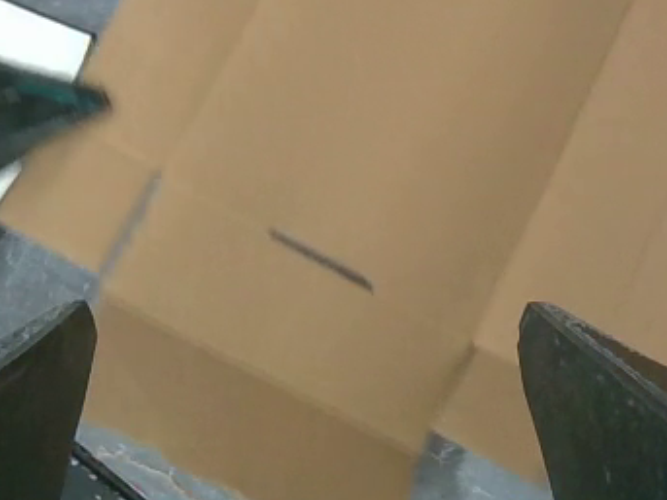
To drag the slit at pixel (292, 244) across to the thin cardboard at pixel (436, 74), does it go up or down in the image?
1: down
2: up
2
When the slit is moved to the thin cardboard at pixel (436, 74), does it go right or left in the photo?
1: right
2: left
1
